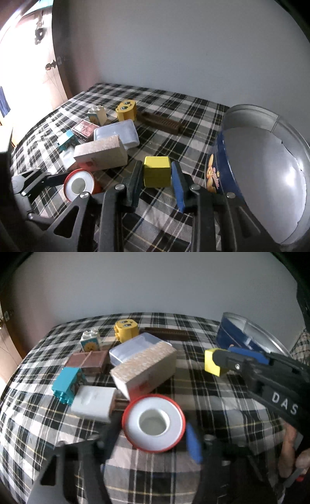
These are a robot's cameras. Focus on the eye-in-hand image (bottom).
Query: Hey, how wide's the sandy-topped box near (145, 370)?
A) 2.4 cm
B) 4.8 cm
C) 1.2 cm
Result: B
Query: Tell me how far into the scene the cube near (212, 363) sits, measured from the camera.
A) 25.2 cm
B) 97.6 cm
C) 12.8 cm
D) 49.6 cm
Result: C
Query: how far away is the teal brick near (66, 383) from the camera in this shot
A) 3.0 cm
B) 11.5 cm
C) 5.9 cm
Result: B
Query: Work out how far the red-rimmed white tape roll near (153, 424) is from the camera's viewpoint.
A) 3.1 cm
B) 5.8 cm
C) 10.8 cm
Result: C
